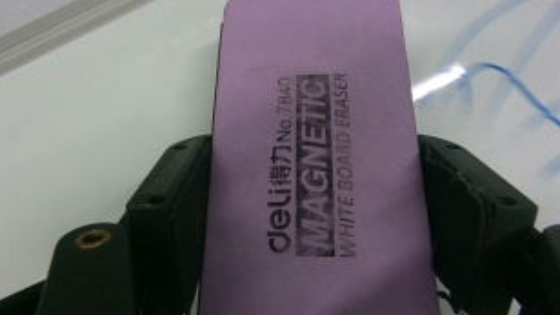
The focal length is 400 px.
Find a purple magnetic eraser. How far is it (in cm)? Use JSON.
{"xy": [319, 303], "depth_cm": 7.6}
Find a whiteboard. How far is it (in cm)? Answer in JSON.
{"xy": [19, 166], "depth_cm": 13.5}
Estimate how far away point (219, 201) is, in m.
0.085
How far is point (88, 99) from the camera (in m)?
0.142
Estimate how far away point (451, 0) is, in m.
0.142
